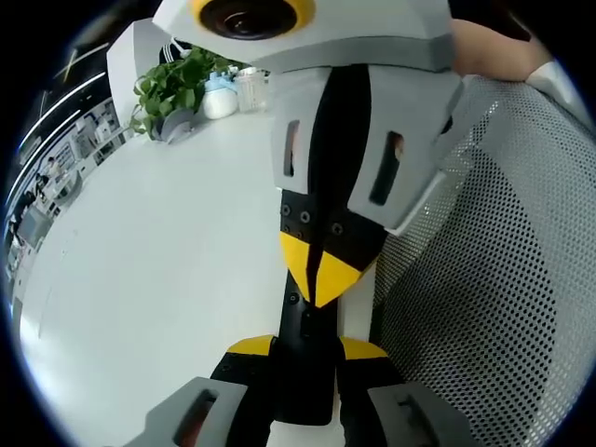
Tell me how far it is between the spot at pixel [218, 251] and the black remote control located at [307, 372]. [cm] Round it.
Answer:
The distance is about 15 cm.
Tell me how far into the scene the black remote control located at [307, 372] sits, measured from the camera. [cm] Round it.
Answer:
About 9 cm.
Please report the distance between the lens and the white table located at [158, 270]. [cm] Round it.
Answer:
18 cm from the camera.
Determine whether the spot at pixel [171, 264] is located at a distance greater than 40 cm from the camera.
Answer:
No.
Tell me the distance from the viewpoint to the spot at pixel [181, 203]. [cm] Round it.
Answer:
Looks like 25 cm.
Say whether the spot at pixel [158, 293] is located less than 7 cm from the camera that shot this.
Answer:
No.
